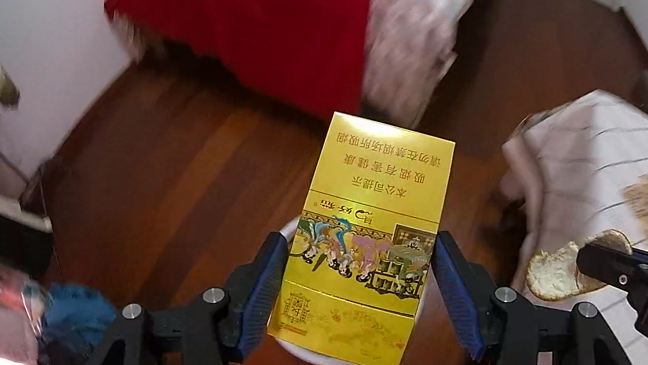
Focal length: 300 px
Prompt: What width must the gripper clear to close on the yellow cigarette box? Roughly is fine.
Response: I'd say 2 inches.

Prompt: Tell me the distance from the camera to the yellow cigarette box. Roughly is fine.
Response: About 4 inches from the camera.

